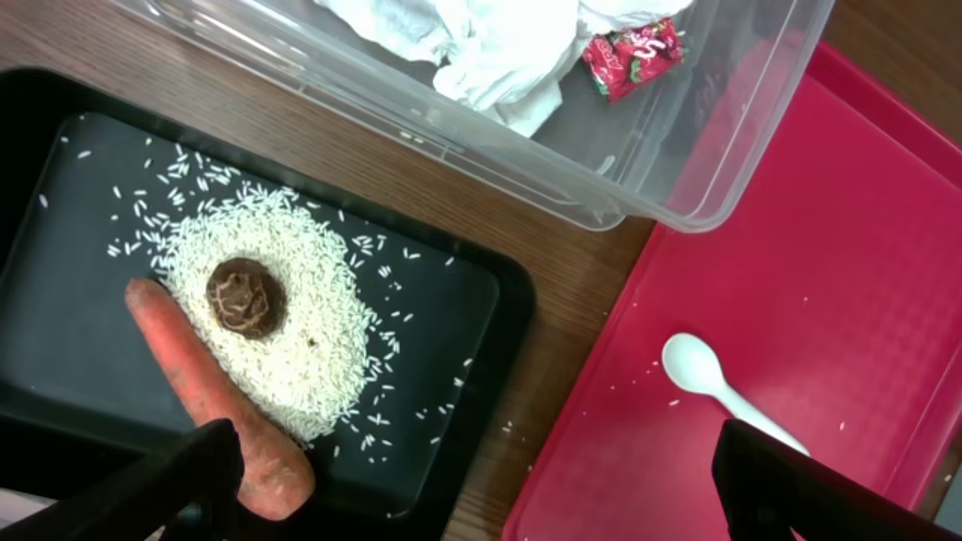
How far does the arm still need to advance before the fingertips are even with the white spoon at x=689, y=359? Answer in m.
Roughly 0.197 metres.

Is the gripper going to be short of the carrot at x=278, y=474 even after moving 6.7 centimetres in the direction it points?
yes

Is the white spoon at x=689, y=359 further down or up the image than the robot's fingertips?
In the image, the white spoon at x=689, y=359 appears further up.

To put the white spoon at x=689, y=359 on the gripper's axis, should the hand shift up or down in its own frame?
To aim directly at the white spoon at x=689, y=359, the end effector must shift, in its own frame, down.

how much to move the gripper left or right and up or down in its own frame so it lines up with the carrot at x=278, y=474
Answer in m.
The in-plane displacement from the gripper axis to the carrot at x=278, y=474 amounts to 0.104 metres to the left and 0.132 metres down.

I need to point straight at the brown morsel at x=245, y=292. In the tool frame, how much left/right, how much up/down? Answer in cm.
The sideways and vertical offset from the gripper's axis to the brown morsel at x=245, y=292 is 11.8 centimetres to the left and 4.4 centimetres down.

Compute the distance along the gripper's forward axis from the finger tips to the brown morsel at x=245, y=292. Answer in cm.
About 14.3 centimetres.

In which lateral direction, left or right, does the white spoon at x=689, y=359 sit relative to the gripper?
right

